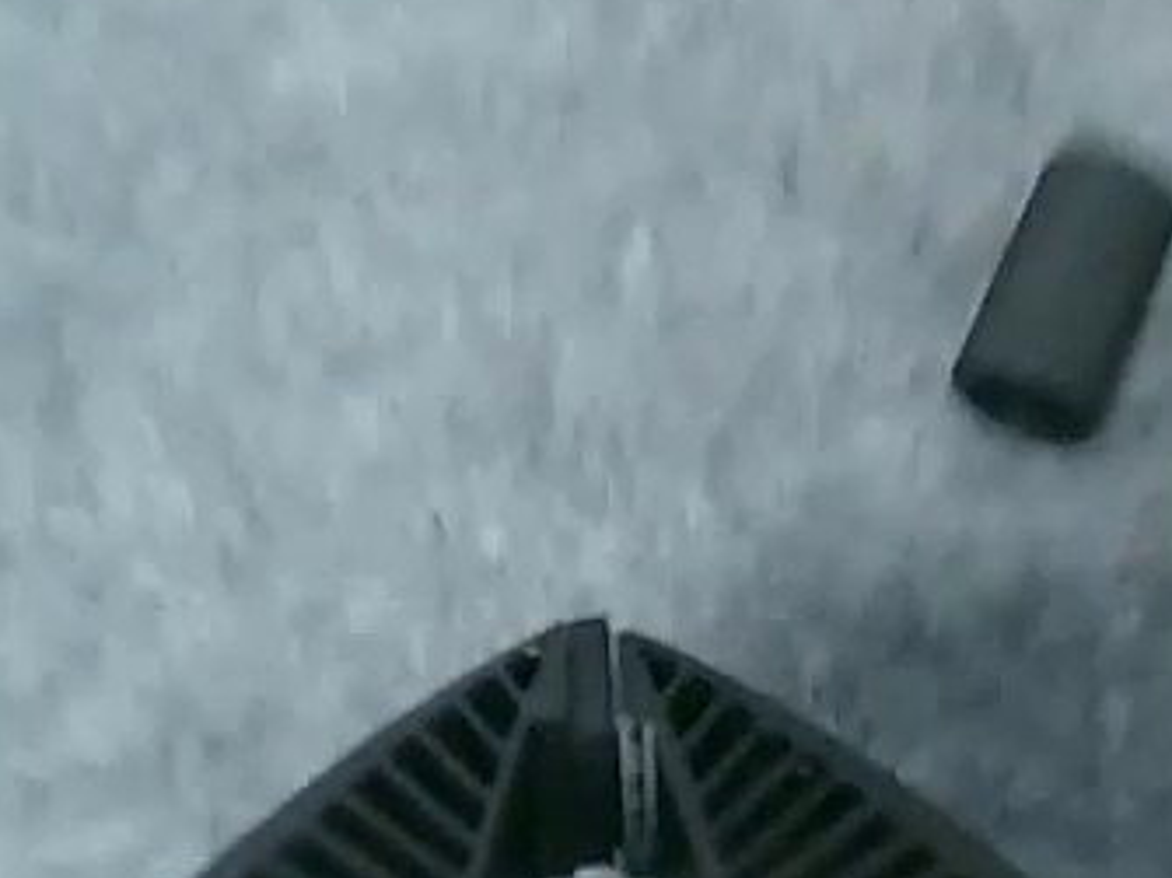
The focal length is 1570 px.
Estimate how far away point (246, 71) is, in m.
0.225
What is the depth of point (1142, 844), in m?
0.168
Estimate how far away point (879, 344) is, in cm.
19.7
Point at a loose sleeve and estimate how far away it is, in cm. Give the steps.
Position in the image: (1065, 292)
Opposite edges: (1015, 427), (1126, 155)
Apparent size = √((1126 − 1015)² + (427 − 155)²) = 294 px
True size ≈ 3.5 cm
Distance = focal length × true size / apparent size = 1570 × 3.5 / 294 = 18.7 cm
